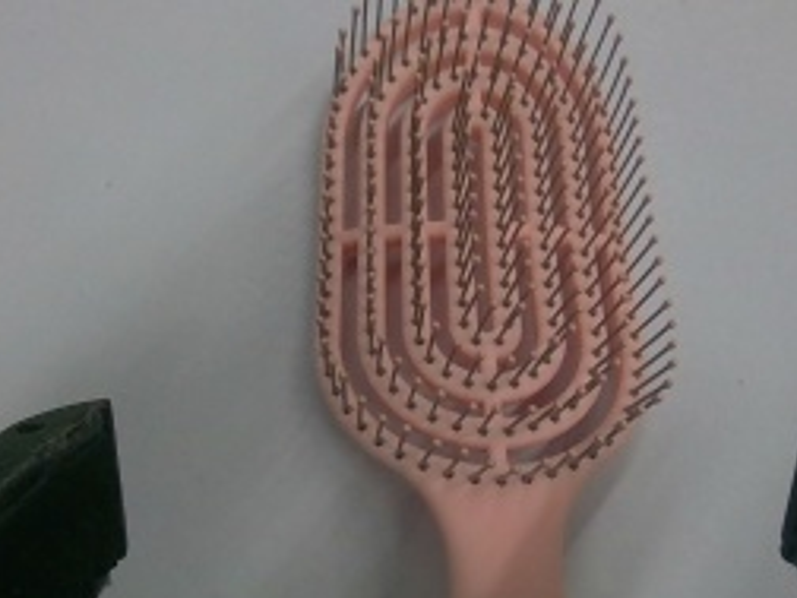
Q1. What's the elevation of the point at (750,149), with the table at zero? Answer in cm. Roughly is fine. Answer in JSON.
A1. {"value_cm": 0}

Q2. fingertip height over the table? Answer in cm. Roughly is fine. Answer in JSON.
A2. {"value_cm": 4}

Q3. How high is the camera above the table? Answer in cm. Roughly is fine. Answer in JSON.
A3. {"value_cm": 15}

